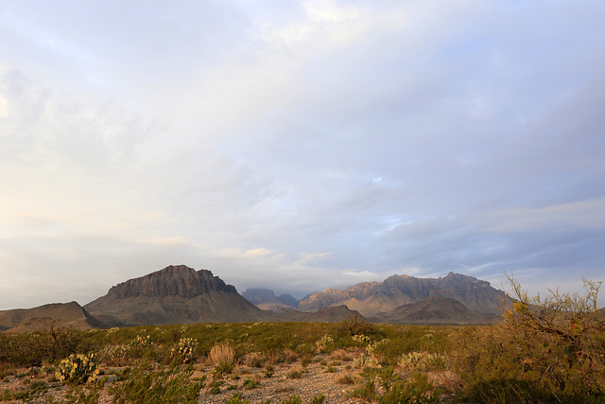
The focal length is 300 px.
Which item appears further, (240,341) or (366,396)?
(240,341)

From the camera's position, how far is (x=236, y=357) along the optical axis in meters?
14.6

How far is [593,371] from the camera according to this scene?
6.59 m

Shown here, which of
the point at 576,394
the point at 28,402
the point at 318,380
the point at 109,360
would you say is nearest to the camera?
the point at 576,394

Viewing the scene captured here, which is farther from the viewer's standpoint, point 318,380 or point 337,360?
point 337,360

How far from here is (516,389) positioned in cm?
712

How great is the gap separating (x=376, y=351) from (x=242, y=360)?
694 centimetres

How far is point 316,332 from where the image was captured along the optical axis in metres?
23.9

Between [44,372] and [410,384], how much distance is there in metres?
14.3

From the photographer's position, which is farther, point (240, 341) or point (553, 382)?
point (240, 341)

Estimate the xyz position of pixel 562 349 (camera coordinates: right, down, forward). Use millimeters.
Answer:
(6173, 3495, 7121)

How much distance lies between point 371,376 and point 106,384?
9258 mm

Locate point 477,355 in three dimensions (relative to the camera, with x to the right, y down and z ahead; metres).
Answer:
(5.21, 4.55, 8.93)

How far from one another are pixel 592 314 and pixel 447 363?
235 inches

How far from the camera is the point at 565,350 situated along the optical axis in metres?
7.31

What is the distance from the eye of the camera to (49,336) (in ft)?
51.8

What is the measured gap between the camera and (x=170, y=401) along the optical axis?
5793mm

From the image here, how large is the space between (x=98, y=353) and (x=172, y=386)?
12354 millimetres

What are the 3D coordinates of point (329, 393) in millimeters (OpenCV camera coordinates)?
(825, 5849, 9203)

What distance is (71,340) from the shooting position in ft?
52.8

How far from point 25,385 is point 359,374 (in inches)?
463

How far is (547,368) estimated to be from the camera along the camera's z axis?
6867 mm

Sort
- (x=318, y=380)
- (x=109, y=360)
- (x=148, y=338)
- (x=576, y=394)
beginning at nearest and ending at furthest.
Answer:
(x=576, y=394), (x=318, y=380), (x=109, y=360), (x=148, y=338)
